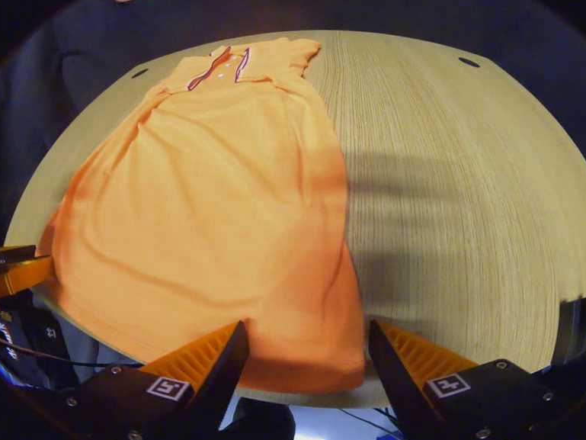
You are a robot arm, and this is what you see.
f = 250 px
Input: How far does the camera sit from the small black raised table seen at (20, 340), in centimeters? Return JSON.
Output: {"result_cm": null}
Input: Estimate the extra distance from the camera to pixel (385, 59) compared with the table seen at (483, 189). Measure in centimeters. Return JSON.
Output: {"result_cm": 14.2}
